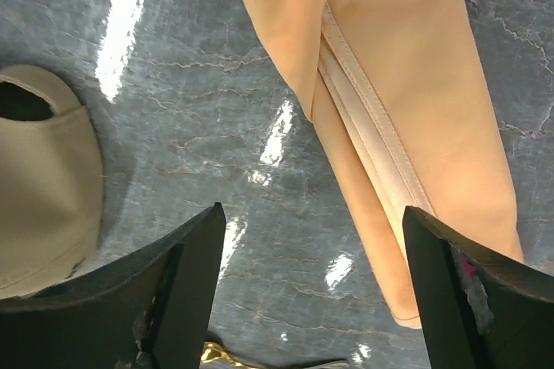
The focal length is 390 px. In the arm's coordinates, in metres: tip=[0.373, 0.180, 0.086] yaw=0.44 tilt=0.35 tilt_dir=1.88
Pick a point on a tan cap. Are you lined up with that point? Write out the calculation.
Tan cap: pixel (50, 157)
Where the gripper would land: (307, 132)
Gap right in the image ≈ -0.122 m
Gap up in the image ≈ 0.004 m
Image right, in the arm's axes = (cos(yaw), sin(yaw)) = (cos(0.44), sin(0.44)) = (0.905, 0.426)
Image up, in the arm's axes = (-sin(yaw), cos(yaw)) = (-0.426, 0.905)
Move = gap right · image right + gap up · image up = -0.122 · (0.905, 0.426) + 0.004 · (-0.426, 0.905) = (-0.112, -0.048) m
New position = tip + move = (0.373, 0.180) + (-0.112, -0.048) = (0.261, 0.132) m
Length of the move = √((-0.112)² + (-0.048)²) = 0.122 m
Lined up (within 0.02 m)? 0.122 ≥ 0.02, so no
